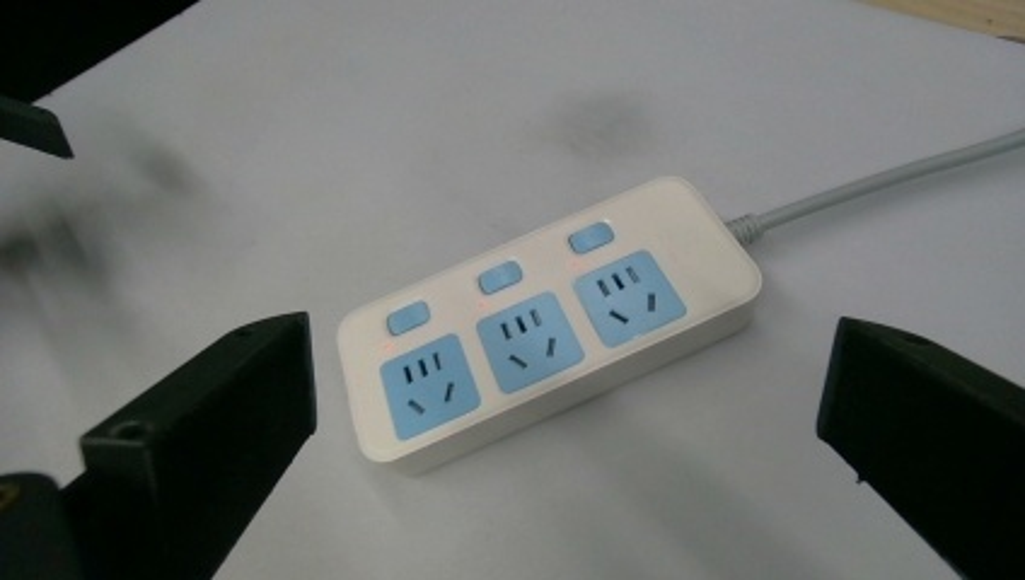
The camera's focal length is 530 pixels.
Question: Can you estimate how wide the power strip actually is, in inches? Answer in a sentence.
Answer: In reality, the power strip is 3 in wide.

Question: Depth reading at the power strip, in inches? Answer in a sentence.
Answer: Along the camera's viewing axis, the power strip is 8 in out.

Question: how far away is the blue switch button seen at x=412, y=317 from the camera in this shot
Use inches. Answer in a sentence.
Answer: The distance between the lens and the blue switch button seen at x=412, y=317 is 9 in.

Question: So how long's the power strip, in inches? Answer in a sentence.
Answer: The true length of the power strip, not its pixel size, is 6 in.

